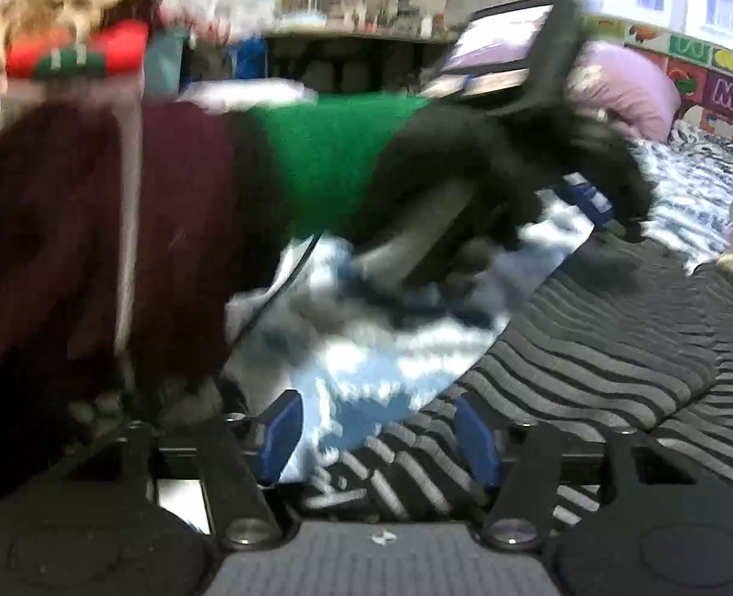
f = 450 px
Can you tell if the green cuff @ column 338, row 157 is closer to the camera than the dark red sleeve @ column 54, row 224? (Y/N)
N
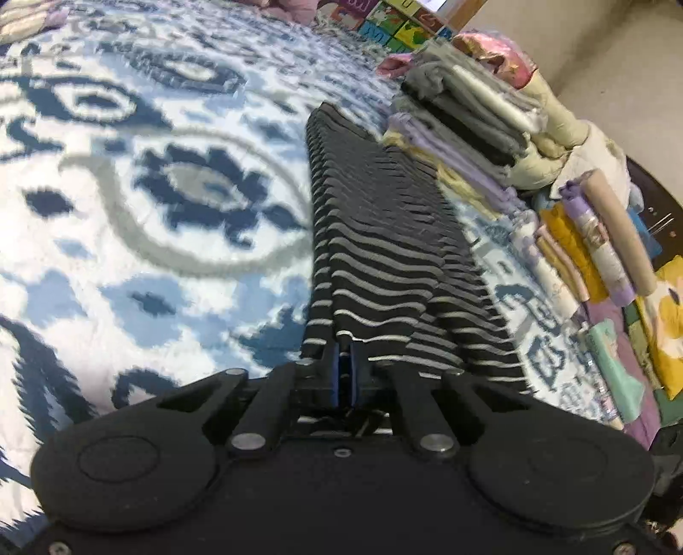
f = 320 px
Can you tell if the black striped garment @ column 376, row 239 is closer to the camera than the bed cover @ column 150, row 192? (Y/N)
N
